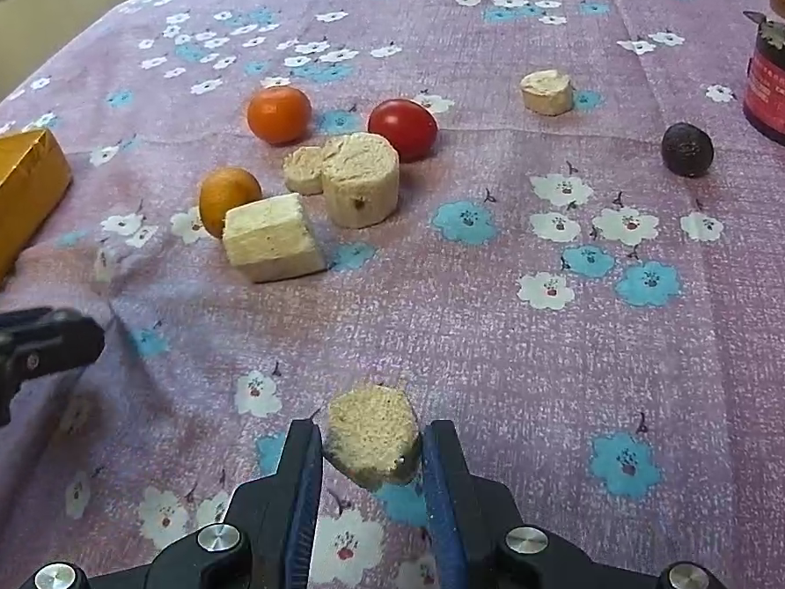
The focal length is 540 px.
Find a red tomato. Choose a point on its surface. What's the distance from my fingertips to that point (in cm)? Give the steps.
Where the fingertips would meet: pixel (369, 445), depth ~ 12.9 cm
Red tomato: pixel (396, 120), depth ~ 24.2 cm
Forward = object depth - fingertip depth = 24.2 - 12.9 = 11.3 cm
Right of the fingertips ~ 1.3 cm
Down from the fingertips ~ -11.8 cm
Total distance = sqrt(forward**2 + right**2 + down**2) = sqrt(11.3**2 + 1.3**2 + (-11.8)**2) = 16.4 cm
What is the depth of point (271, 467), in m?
0.17
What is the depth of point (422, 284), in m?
0.20
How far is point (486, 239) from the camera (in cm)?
21.1
